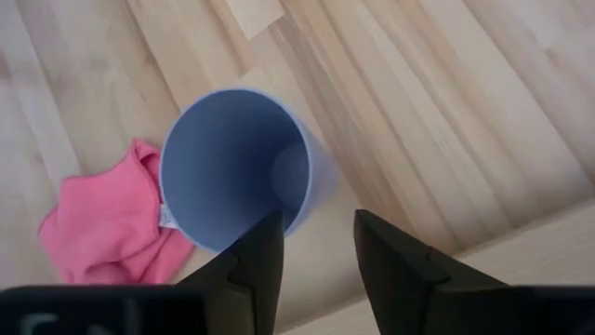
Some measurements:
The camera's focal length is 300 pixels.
How far away along the pointing direction is the light blue cup from the gripper fingertips? Use centimetres. No need to be exact.
Answer:
11cm
Relative to my fingertips, how far to the side is the light blue cup? Use centimetres. No need to be exact.
Answer:
left 5cm
